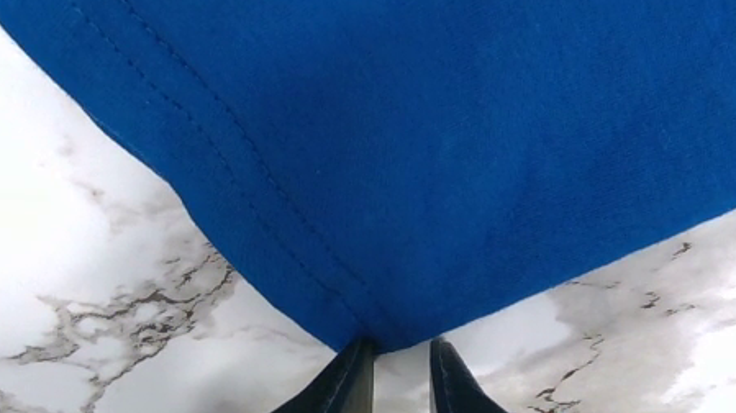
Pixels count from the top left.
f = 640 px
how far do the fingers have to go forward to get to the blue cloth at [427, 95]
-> 0.7 in
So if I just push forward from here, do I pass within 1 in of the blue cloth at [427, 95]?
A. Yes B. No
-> B
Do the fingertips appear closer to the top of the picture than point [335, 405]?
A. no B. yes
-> B
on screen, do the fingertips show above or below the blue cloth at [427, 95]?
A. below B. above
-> A
